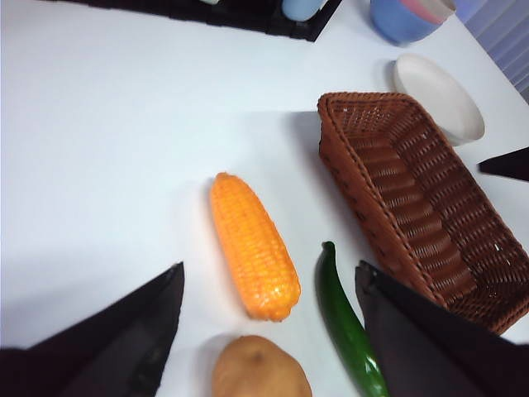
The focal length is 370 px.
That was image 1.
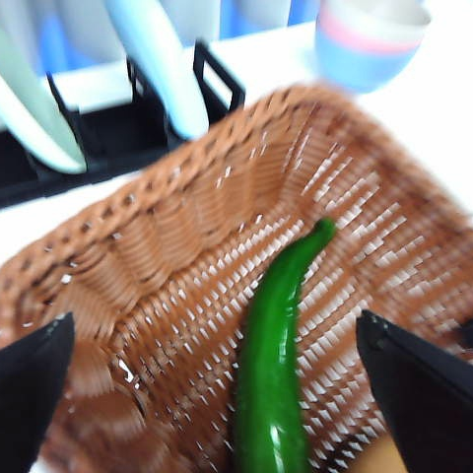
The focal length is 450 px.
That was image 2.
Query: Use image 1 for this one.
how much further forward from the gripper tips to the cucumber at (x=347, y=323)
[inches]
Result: 5.6 inches.
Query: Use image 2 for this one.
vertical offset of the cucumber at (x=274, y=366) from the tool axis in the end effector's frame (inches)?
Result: 3.3 inches down.
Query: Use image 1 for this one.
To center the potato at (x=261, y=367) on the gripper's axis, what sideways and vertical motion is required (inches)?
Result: 0.2 inches to the left; 4.1 inches down.
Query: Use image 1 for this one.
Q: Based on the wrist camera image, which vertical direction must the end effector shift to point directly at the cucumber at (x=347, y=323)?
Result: Down.
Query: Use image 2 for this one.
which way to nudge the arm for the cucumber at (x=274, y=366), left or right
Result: Right.
